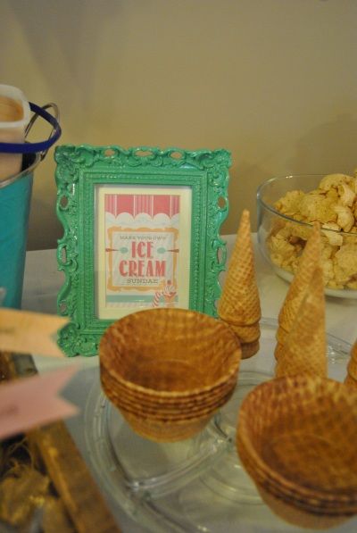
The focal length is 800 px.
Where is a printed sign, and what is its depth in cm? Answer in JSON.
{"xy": [144, 252], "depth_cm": 90.6}
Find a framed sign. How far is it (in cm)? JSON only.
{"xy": [136, 234], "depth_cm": 90.2}
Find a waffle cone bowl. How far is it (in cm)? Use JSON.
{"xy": [169, 370], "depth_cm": 79.4}
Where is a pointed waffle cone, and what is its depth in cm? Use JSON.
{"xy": [300, 283], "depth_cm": 79.3}
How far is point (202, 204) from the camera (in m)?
0.901
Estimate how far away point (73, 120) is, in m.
1.127
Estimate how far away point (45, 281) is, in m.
1.054
